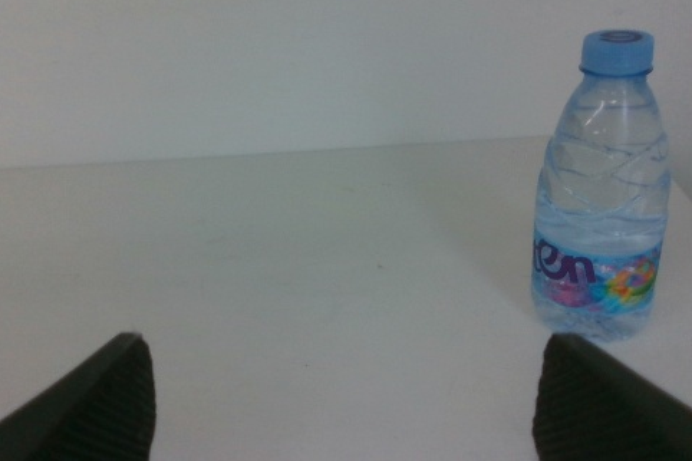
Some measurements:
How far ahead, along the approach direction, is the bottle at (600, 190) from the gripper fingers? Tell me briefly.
Close to 0.202 metres.
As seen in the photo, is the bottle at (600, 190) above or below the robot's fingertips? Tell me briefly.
The bottle at (600, 190) appears above the robot's fingertips in the photo.
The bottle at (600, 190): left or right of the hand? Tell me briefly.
Going by the photo, right.
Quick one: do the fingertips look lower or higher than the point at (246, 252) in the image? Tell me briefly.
In the image, the fingertips appear lower than the point at (246, 252).
